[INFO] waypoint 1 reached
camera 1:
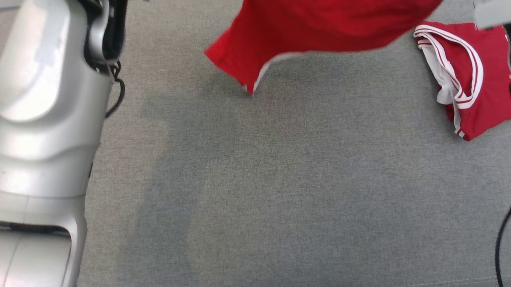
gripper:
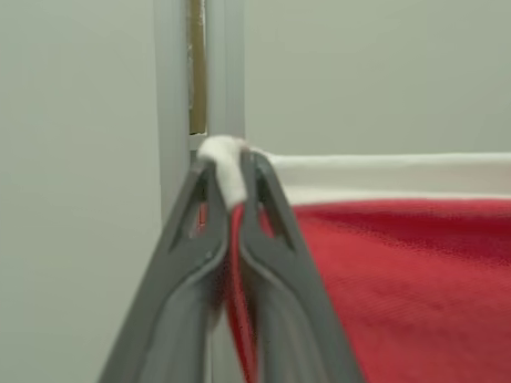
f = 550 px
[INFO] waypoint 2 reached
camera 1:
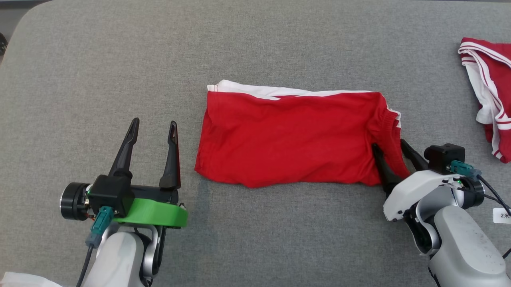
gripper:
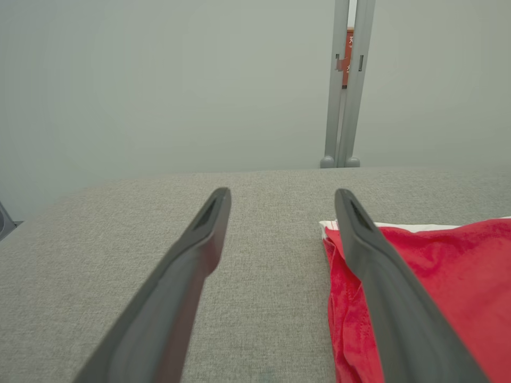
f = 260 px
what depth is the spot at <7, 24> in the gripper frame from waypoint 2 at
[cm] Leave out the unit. 56.0
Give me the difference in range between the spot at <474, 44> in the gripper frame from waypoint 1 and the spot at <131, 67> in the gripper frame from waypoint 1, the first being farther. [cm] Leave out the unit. 13.4
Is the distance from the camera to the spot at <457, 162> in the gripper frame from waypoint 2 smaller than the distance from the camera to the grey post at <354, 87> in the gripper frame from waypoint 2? no
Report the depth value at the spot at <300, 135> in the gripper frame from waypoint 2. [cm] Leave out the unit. 68.8
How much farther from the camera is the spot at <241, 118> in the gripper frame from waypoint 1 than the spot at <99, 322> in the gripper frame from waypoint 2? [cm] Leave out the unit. 33.9
